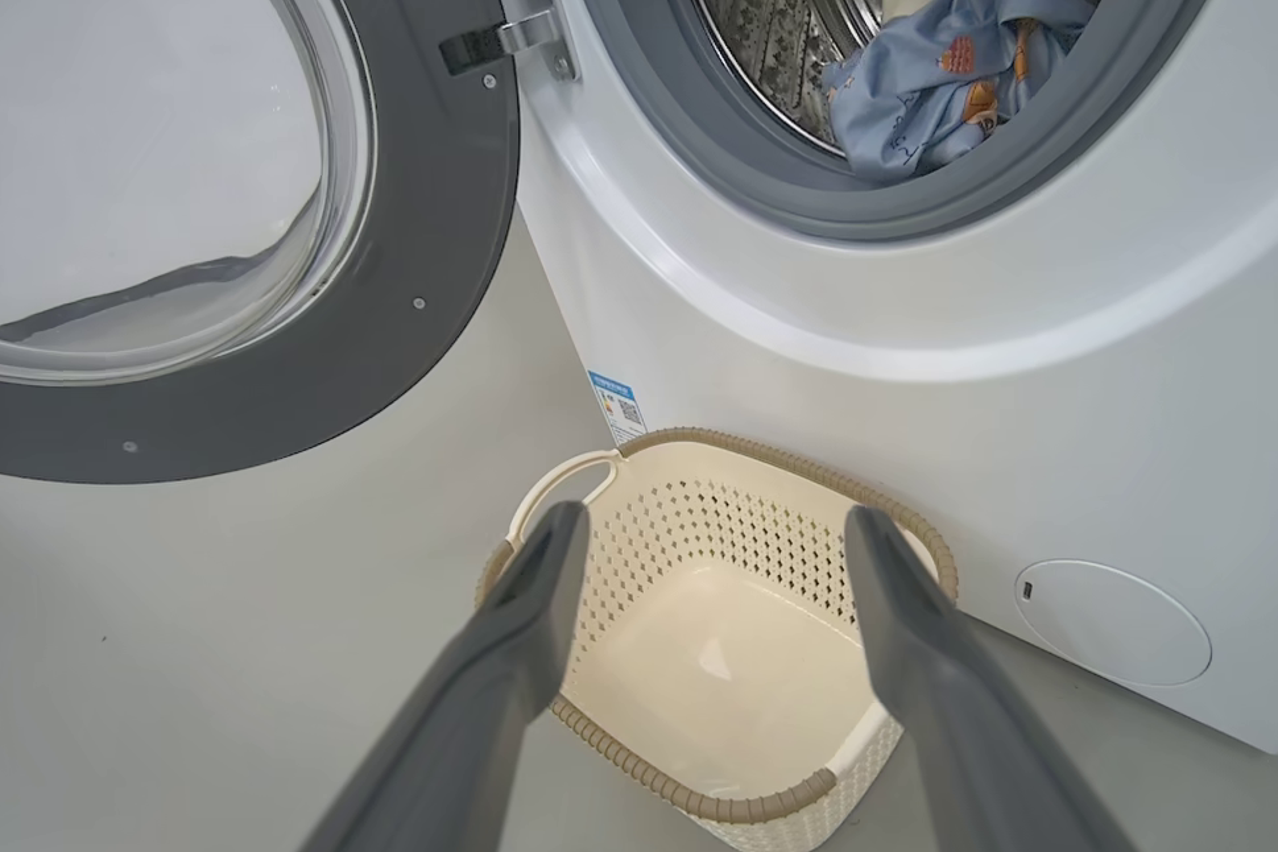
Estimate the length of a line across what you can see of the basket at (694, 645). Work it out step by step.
Real size: about 22.0 cm
Opposite edges: (619, 766), (810, 462)
Size in the image = sqrt((810 - 619)^2 + (766 - 462)^2) = 359 px
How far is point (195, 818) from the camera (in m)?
0.44
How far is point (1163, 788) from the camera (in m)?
0.36
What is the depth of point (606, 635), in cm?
51.1
